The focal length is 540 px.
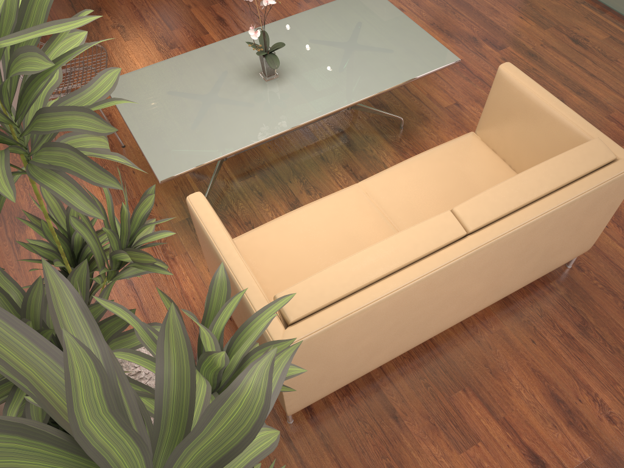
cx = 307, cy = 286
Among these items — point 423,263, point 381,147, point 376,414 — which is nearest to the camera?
point 423,263

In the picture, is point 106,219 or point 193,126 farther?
point 193,126

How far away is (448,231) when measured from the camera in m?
2.10

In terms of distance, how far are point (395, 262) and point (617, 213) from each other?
1.90m

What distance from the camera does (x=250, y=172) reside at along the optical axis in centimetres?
347

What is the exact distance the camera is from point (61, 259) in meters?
1.85

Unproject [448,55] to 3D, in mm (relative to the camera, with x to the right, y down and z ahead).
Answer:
(819, -1346, 3141)

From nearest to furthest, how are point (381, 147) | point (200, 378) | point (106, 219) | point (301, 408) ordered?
point (200, 378) < point (106, 219) < point (301, 408) < point (381, 147)

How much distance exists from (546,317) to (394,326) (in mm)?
1066

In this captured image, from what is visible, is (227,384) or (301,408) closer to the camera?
(227,384)

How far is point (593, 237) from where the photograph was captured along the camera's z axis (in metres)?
2.68

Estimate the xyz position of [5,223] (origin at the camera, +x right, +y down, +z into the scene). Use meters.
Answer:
(-1.86, -0.38, 3.30)

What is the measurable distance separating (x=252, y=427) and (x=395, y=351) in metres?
1.91

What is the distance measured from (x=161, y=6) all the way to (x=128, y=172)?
6.46 feet

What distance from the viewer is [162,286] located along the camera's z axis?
9.85 feet

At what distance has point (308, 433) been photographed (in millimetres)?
2516

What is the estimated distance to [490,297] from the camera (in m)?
2.56

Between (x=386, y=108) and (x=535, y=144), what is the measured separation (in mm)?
1356

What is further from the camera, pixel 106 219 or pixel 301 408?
pixel 301 408

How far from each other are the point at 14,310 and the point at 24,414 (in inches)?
12.2

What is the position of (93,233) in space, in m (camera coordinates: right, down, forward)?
(-0.65, -0.16, 1.62)

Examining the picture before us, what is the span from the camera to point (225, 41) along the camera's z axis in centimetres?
331

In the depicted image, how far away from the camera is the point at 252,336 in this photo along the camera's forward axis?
1.34 metres
